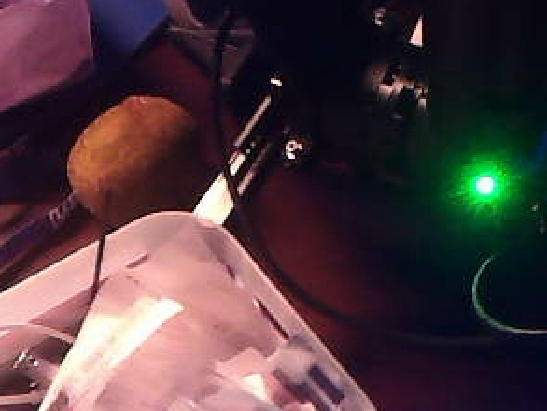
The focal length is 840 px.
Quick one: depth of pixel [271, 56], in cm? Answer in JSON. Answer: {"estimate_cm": 36.6}
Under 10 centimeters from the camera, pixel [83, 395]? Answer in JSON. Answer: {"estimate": false}
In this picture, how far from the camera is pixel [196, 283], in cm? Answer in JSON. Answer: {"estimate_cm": 36.4}
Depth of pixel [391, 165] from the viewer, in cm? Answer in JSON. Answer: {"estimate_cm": 35.9}
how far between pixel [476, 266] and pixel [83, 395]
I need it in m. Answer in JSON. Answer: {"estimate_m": 0.241}
